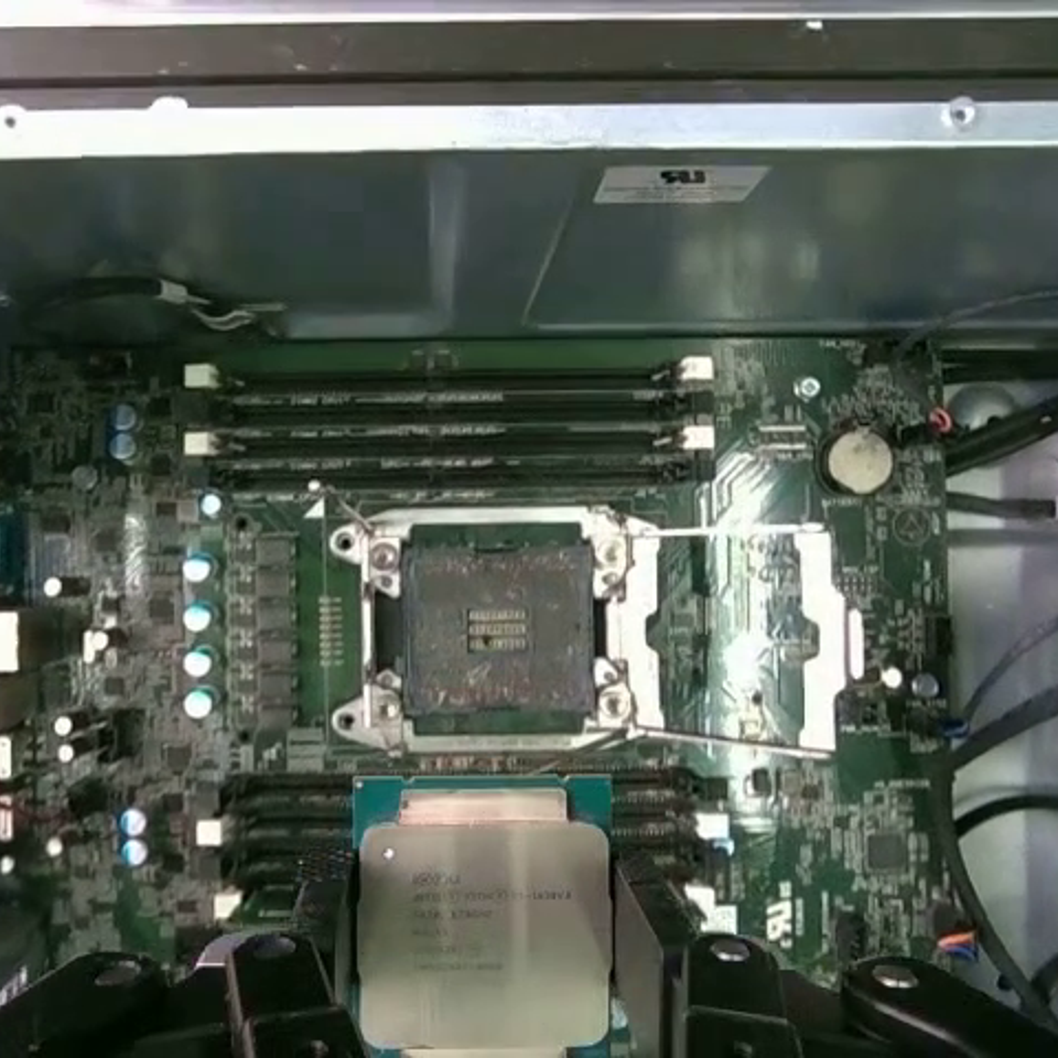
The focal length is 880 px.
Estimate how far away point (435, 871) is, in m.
0.148
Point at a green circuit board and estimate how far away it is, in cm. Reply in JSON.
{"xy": [779, 530], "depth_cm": 26.4}
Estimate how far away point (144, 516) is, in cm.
27.4
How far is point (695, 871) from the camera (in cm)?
25.8
